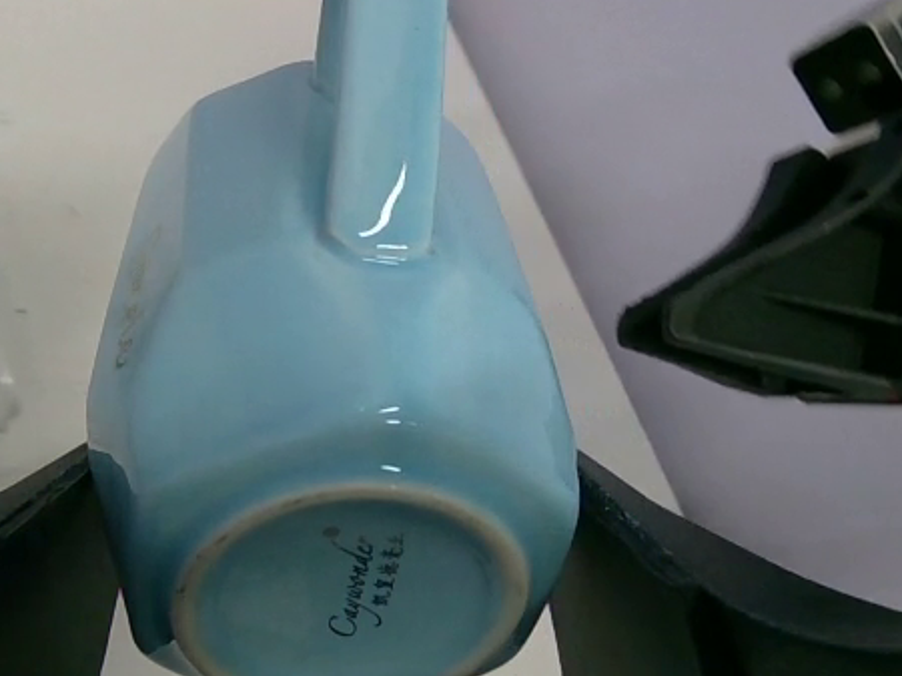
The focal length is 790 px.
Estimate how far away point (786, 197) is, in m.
0.305
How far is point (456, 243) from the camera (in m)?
0.111
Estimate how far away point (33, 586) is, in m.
0.101
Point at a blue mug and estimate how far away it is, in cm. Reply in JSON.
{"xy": [329, 436], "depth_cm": 9.2}
